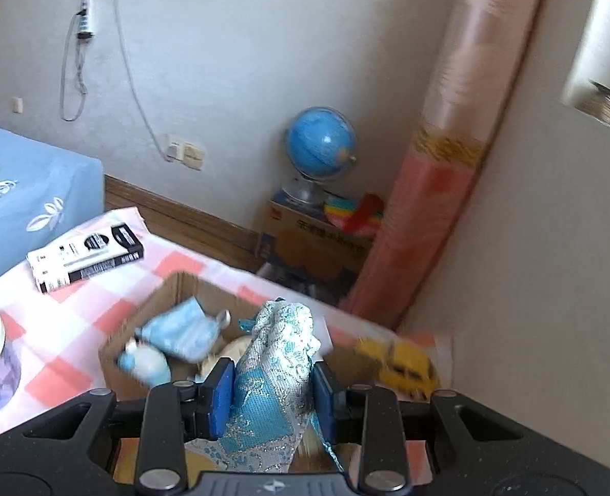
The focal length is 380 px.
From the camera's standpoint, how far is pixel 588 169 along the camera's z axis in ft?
0.955

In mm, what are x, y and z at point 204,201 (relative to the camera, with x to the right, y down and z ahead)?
(-388, -186, 1446)

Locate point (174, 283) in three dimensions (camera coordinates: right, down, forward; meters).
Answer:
(-0.135, 0.036, 0.377)

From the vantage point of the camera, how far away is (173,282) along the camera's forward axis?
1.227 feet

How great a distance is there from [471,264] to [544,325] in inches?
11.91

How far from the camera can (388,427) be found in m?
0.075

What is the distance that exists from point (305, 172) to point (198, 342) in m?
0.826

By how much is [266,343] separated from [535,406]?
243mm

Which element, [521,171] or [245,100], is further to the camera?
[245,100]

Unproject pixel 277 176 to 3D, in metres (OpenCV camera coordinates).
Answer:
(-0.094, -0.248, 1.306)

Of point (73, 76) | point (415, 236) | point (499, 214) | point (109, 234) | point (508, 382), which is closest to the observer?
point (508, 382)

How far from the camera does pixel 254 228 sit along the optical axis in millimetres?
1436

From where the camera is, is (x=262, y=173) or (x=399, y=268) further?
(x=262, y=173)

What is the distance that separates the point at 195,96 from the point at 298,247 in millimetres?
664

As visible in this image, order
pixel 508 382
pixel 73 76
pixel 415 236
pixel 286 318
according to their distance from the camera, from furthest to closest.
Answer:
pixel 73 76
pixel 415 236
pixel 508 382
pixel 286 318

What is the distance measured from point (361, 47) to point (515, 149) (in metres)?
0.667

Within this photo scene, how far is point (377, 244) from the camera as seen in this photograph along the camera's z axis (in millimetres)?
882

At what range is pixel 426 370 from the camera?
40.3 centimetres

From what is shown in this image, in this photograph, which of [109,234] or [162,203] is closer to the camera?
[109,234]

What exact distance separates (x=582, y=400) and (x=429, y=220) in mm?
633

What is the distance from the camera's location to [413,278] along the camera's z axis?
0.881 m

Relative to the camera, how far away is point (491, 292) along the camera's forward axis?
1.488 ft

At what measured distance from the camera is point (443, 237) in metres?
0.817
